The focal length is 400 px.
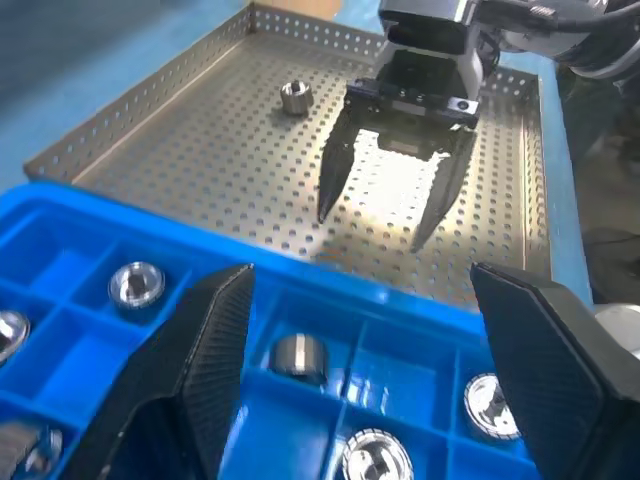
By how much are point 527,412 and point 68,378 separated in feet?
0.786

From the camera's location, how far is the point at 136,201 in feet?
1.068

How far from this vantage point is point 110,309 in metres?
0.248

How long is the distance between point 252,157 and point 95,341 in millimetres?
212

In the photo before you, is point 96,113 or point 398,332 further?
point 96,113

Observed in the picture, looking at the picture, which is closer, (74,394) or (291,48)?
(74,394)

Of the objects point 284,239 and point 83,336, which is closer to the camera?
point 83,336

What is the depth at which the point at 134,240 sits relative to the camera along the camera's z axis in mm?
253

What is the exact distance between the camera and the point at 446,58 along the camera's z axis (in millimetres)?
207

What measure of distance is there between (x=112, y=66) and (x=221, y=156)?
217 millimetres

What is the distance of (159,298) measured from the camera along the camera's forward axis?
0.824ft

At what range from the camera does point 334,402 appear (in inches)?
8.29

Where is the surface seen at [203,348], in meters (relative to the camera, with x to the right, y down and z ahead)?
(-0.020, 0.018, 0.068)

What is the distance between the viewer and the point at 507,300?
8.4 cm

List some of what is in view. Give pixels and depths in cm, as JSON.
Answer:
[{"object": "single roller", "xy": [294, 96], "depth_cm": 41.5}]

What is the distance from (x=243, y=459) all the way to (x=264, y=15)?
552mm

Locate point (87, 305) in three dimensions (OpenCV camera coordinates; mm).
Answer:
(-145, 38, 240)

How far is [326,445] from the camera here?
0.212 metres
